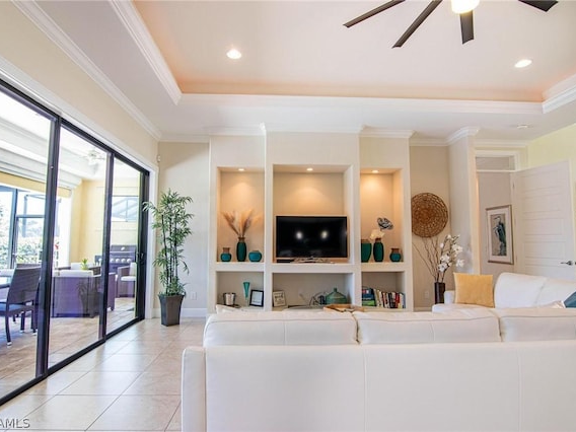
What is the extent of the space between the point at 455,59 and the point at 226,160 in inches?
128

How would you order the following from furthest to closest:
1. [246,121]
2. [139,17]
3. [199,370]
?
[246,121] > [139,17] > [199,370]

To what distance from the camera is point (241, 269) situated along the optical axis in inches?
196

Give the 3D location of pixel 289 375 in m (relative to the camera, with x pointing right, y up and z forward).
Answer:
(0.01, -0.75, 1.55)

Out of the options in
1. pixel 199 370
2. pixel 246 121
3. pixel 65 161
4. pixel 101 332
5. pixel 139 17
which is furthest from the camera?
pixel 246 121

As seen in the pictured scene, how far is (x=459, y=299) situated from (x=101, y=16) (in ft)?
15.0

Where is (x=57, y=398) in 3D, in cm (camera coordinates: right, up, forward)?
(-178, -141, 253)

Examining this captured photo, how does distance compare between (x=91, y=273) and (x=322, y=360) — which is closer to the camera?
(x=322, y=360)

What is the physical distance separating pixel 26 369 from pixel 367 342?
2.93m

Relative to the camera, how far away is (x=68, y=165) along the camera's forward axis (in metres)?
3.38

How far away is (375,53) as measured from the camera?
3.54 metres

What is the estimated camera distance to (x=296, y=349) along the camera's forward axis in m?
1.58

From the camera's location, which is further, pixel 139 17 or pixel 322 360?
pixel 139 17

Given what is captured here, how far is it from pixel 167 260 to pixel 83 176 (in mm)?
1696

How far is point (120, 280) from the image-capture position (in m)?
4.57

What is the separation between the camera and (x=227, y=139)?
514cm

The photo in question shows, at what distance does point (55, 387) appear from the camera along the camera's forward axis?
8.88ft

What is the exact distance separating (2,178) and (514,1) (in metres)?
4.34

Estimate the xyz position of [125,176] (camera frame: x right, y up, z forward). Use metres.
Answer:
(-2.30, 0.55, 4.63)

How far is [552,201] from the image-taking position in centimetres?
503

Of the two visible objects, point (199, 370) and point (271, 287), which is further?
point (271, 287)

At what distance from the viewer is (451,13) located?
9.55ft

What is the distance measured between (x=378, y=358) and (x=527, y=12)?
3.22m
